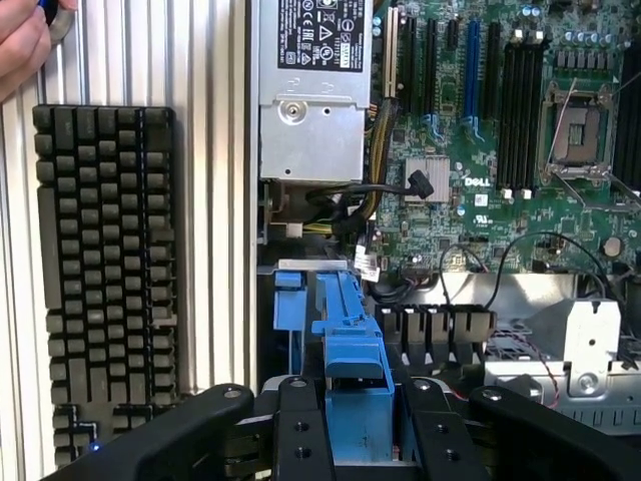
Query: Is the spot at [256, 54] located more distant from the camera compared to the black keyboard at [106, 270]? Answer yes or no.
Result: no
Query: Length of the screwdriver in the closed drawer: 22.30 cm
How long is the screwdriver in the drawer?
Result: The screwdriver in the drawer is 22.30 cm long.
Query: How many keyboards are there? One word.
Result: One
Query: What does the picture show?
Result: A black gripper is over an open Dell computer, with a black keyboard lying on a ridged metal surface beside it.
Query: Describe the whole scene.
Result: An opened computer with a green circuit board, a metal power supply and blue plastic parts sits on the right. A black keyboard lies on a ridged, silvery surface to the left, with part of a person's hand at the top left corner. Black gripper parts reach in from the bottom edge.
